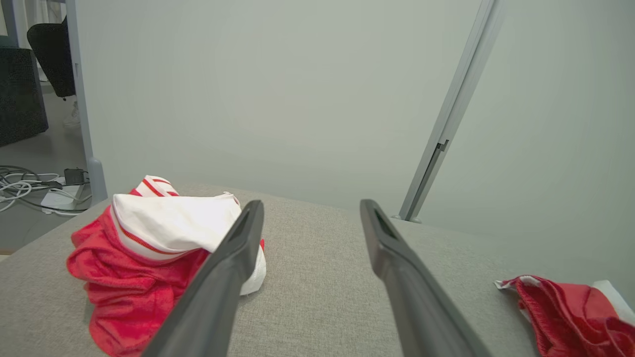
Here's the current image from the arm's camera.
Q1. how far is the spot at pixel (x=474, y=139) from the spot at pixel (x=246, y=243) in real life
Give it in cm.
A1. approximately 76.4 centimeters

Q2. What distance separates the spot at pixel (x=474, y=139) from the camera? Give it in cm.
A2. approximately 67.5 centimeters

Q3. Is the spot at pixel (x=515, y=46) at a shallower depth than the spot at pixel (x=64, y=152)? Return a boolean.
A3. true

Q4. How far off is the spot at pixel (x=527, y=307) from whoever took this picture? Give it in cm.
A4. approximately 26.4 centimeters

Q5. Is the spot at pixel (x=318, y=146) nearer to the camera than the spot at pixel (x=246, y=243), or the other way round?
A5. the spot at pixel (x=246, y=243)

